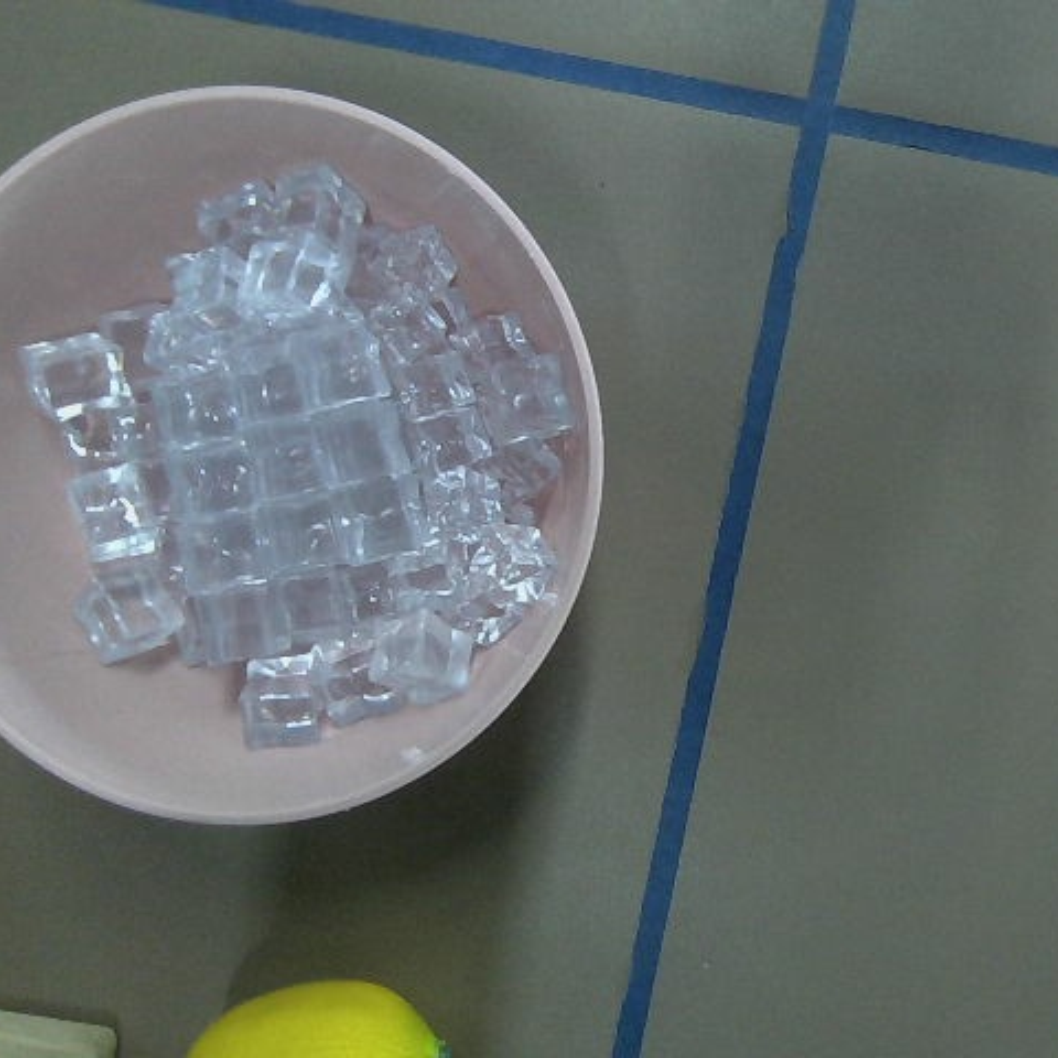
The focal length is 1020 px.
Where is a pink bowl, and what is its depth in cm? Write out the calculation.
Location: (69, 241)
Edge pixels: (279, 89), (279, 821)
Apparent span = 821 - 89 = 732 px
True span ≈ 20.0 cm
Depth = focal length · true span / apparent span = 1020 · 20.0 / 732 = 27.9 cm
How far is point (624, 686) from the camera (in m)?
0.373
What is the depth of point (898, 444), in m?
0.368
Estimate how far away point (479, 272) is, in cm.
32.0
